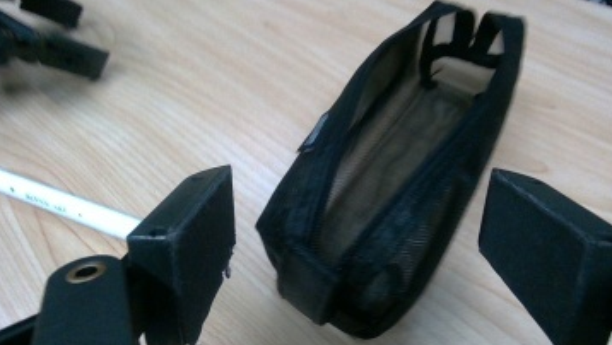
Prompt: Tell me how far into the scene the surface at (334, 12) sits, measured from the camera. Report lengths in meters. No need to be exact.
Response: 0.35 meters

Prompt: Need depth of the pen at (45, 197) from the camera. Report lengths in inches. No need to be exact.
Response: 8 inches

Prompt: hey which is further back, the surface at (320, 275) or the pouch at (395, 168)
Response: The pouch at (395, 168)

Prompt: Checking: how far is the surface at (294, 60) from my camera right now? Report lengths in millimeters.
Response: 301 millimeters

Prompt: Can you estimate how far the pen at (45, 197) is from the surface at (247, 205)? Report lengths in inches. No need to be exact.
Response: 4 inches

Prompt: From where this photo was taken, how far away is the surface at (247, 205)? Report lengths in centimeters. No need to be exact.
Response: 21 centimeters

